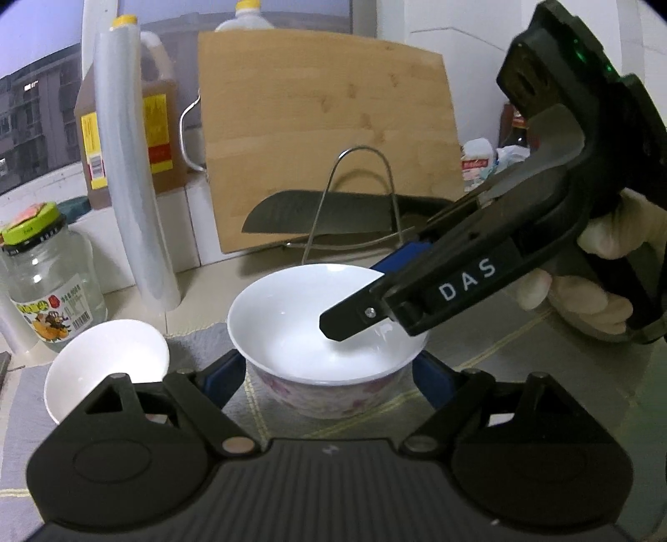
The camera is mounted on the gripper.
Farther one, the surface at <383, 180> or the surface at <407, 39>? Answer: the surface at <407, 39>
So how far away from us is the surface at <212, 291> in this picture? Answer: about 0.343 meters
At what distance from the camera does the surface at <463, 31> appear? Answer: about 0.385 meters
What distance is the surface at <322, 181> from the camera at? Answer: about 0.329 meters
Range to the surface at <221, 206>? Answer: about 0.290 meters
